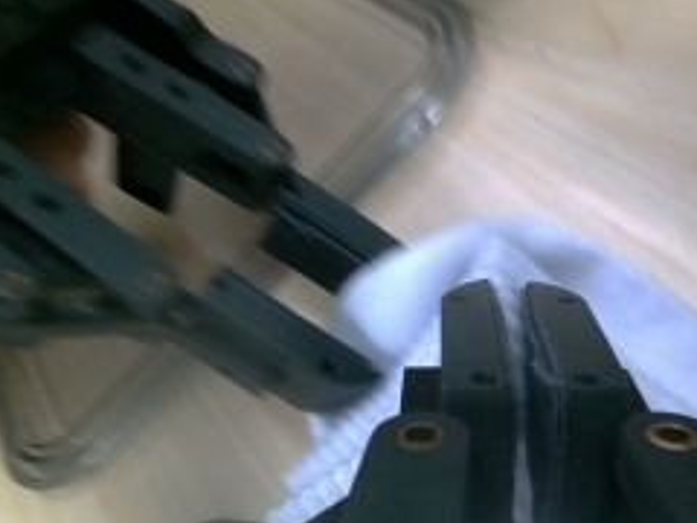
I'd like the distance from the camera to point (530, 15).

around 7.7 in

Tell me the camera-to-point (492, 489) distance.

around 2.9 in

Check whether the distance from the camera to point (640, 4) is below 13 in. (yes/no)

yes

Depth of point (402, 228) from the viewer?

around 7.2 in

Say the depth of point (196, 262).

around 8.7 in

